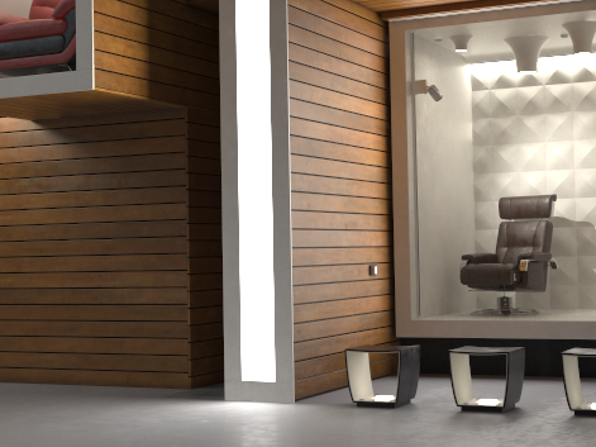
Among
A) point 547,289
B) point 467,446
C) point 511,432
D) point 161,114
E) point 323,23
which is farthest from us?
point 547,289

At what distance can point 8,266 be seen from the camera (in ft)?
32.2

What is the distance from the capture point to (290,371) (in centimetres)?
794

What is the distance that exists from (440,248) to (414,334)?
3.36ft

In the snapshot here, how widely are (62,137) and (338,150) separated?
8.04ft

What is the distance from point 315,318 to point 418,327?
1.42 m

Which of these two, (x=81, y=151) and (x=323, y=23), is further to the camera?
(x=81, y=151)

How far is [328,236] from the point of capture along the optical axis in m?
8.47

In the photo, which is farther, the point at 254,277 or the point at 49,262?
the point at 49,262

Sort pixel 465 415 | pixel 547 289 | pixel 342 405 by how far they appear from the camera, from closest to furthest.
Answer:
pixel 465 415 < pixel 342 405 < pixel 547 289

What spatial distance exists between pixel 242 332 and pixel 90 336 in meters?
1.81

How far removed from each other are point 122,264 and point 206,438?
302 centimetres

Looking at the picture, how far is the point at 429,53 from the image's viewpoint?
995 centimetres

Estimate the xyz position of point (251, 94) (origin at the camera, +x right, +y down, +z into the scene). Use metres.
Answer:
(-0.33, -0.93, 8.13)

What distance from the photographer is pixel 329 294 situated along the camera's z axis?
8.46m

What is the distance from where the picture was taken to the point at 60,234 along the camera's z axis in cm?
955

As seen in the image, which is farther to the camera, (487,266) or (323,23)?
(487,266)

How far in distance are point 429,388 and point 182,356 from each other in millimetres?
1965

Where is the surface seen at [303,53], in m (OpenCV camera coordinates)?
(0.04, -1.24, 8.20)

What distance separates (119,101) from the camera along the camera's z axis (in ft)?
28.3

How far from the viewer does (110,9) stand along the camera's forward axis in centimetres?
815

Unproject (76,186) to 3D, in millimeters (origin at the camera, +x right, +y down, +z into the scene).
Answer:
(-1831, -308, 9476)

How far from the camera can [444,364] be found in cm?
945
